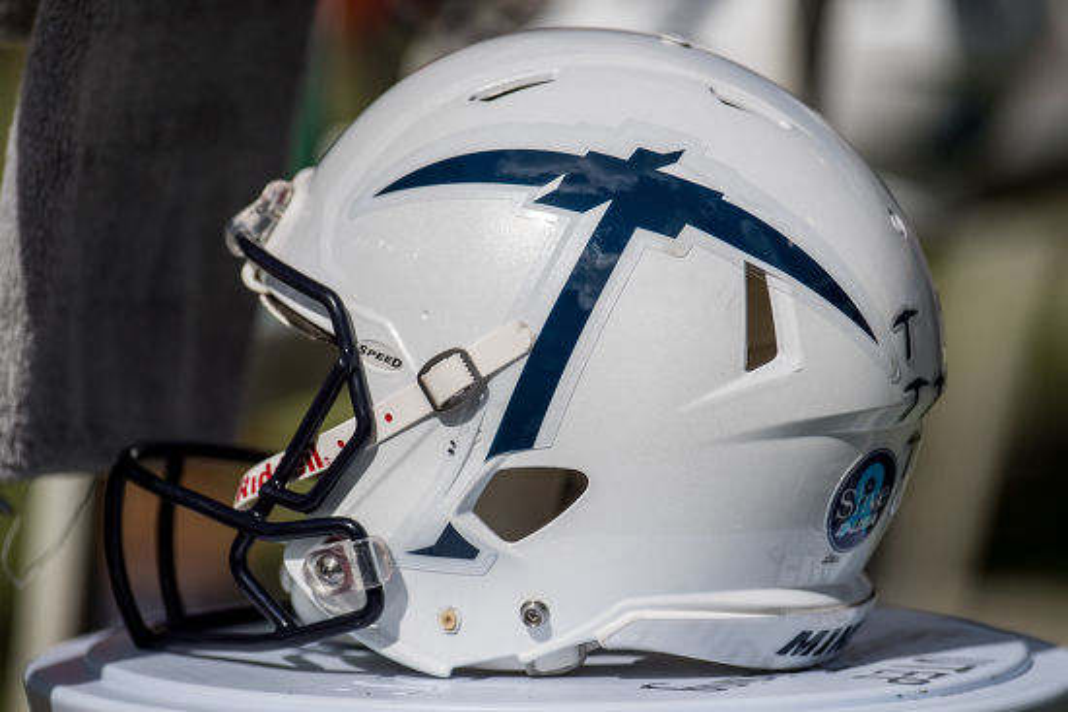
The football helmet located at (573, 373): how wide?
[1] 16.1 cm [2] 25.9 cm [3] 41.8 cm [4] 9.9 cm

[2] 25.9 cm

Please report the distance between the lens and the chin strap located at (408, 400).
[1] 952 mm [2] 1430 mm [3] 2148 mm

[1] 952 mm

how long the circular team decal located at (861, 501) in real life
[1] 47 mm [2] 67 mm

[1] 47 mm

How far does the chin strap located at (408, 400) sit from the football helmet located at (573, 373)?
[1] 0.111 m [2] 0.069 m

[2] 0.069 m

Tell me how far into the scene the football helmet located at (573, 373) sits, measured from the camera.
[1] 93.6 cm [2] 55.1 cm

[1] 93.6 cm

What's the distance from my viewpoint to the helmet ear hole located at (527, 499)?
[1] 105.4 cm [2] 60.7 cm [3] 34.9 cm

[1] 105.4 cm

